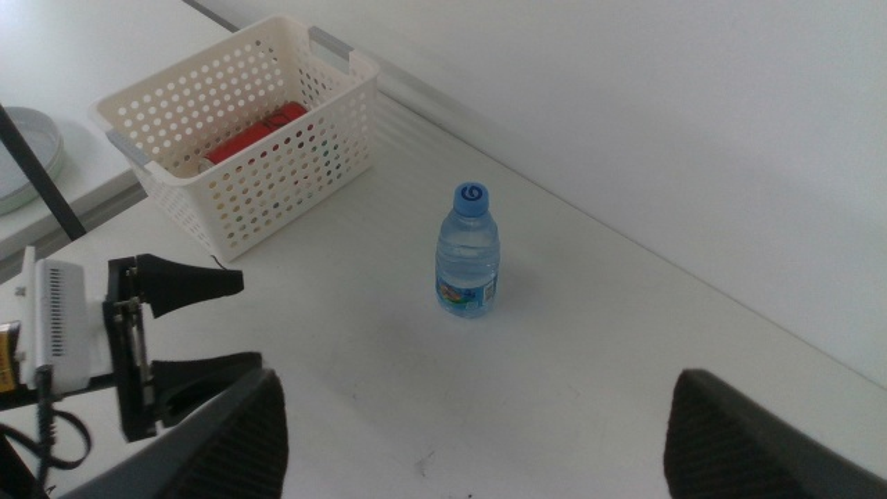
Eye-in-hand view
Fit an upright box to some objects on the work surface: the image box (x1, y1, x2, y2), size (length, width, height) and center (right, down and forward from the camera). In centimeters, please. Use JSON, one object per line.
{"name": "clear plastic water bottle", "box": [435, 183, 500, 317], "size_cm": [5.3, 4.5, 16.3], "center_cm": [2.3, 1.5, 61.0]}

